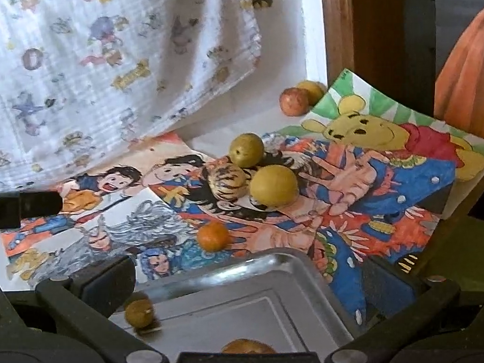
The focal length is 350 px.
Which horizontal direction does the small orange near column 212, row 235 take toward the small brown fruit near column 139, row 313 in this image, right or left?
left

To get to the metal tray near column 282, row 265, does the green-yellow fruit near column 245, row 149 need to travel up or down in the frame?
down

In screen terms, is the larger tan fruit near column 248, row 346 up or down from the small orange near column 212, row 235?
down

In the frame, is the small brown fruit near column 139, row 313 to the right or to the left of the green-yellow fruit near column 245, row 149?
left

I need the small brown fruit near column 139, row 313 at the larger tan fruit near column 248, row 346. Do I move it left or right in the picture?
right

